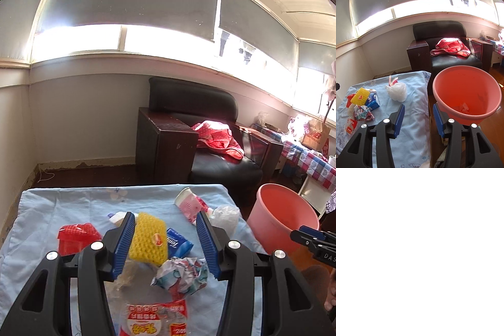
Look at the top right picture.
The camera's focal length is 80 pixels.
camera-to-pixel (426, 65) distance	68.3 centimeters.
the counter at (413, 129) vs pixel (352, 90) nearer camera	The counter at (413, 129).
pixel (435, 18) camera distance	90.8 centimeters.
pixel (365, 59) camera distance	122.6 centimeters.
